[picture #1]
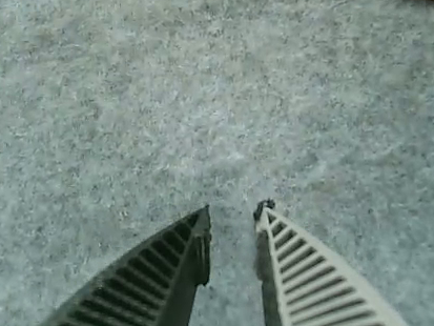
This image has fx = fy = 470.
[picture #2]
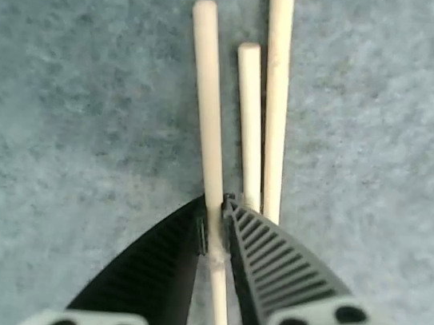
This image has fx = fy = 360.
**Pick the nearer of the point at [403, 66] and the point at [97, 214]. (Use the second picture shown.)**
point at [403, 66]

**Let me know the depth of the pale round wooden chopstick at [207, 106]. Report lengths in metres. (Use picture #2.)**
0.102

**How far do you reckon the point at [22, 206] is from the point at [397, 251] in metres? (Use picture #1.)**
0.143

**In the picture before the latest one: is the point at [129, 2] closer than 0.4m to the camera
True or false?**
true

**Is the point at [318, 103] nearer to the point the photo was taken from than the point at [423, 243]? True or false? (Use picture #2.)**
true

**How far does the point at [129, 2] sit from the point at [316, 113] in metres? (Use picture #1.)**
0.099

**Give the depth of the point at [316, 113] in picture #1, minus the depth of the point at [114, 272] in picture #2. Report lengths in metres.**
0.071

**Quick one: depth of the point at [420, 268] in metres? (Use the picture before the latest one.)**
0.141

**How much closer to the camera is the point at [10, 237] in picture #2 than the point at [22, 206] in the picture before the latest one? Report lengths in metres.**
0.038

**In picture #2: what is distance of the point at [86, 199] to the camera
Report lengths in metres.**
0.138

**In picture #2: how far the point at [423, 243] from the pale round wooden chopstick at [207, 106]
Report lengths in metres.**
0.099

